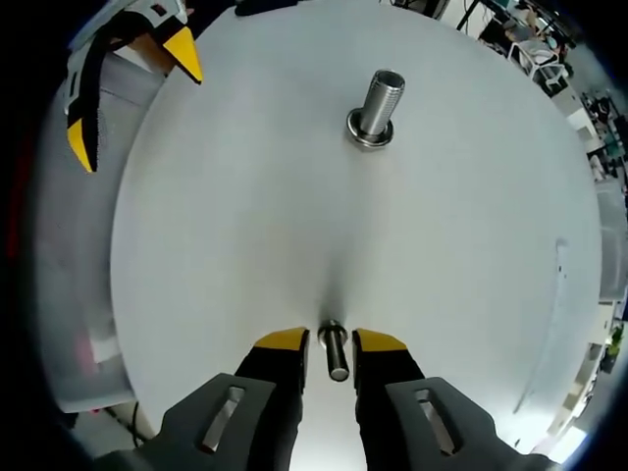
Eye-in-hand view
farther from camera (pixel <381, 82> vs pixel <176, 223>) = pixel <176, 223>
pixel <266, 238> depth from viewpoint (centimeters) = 14.2
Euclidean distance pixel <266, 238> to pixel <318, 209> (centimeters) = 4.2
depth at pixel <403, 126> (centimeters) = 15.1
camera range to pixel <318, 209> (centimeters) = 14.4
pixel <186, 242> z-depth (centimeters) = 14.2
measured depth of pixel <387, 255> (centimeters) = 14.3
